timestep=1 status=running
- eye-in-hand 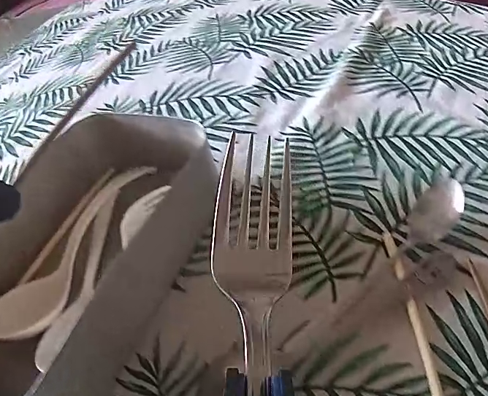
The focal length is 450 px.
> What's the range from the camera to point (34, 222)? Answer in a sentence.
The depth of point (34, 222) is 0.295 m.
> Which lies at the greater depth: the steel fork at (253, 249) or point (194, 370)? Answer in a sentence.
Between the steel fork at (253, 249) and point (194, 370), the object deeper in the scene is point (194, 370).
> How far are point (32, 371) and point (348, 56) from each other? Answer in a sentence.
The Euclidean distance from point (32, 371) to point (348, 56) measures 0.380 m.
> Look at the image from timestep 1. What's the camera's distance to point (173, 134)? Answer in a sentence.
Relative to the camera, point (173, 134) sits at a depth of 0.305 m.
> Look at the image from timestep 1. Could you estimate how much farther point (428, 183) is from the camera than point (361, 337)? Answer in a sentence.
Along the depth axis, point (428, 183) lies beyond point (361, 337) by 0.069 m.
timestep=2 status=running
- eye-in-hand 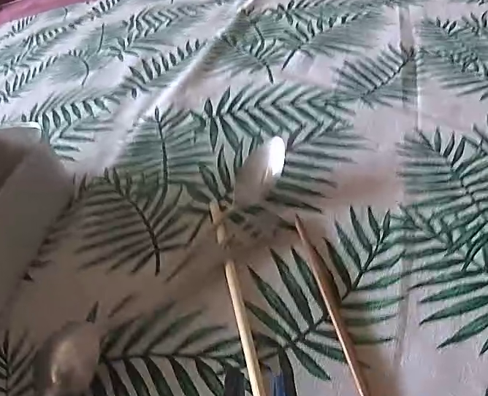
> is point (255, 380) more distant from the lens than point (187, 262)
No
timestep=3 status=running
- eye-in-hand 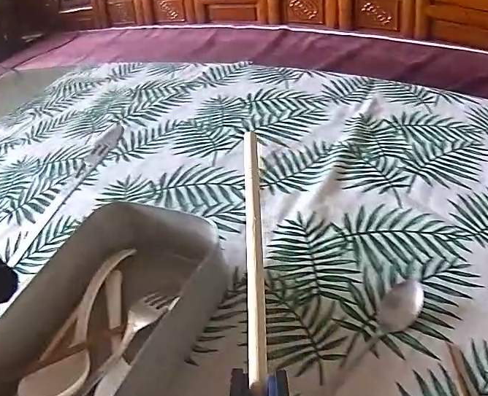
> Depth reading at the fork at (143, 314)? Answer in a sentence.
In this image, the depth of the fork at (143, 314) is roughly 0.313 m.
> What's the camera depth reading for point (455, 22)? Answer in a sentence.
From the lens, point (455, 22) is about 1.066 m away.
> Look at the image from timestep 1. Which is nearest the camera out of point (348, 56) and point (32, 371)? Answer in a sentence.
For point (348, 56) versus point (32, 371), closer to the camera is point (32, 371).
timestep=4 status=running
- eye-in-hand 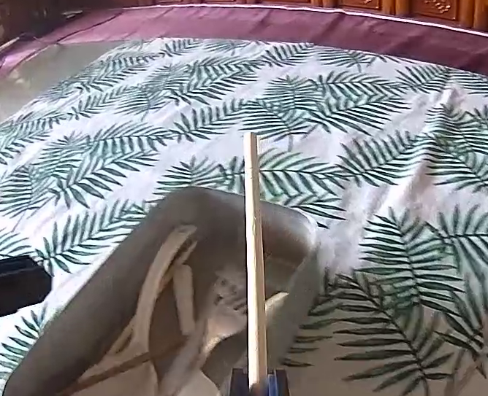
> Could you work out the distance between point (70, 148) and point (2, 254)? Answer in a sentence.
The Euclidean distance from point (70, 148) to point (2, 254) measures 0.176 m.
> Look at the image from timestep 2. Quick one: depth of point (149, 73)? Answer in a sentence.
The depth of point (149, 73) is 0.421 m.
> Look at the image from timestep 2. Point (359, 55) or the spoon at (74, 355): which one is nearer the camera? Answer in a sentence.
Looking at point (359, 55) and the spoon at (74, 355), what sits nearer the lens is the spoon at (74, 355).
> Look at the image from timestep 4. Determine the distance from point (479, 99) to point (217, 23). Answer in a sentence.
The segment joining point (479, 99) and point (217, 23) has a length of 0.874 m.
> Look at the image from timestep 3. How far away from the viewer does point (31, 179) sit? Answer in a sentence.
The distance between the camera and point (31, 179) comes out to 0.534 m.
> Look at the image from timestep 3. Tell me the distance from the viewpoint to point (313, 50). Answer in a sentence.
Relative to the camera, point (313, 50) sits at a depth of 1.066 m.
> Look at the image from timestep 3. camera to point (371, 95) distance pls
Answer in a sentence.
From the lens, point (371, 95) is about 0.597 m away.
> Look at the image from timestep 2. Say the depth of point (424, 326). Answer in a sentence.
Point (424, 326) is at a depth of 0.193 m.
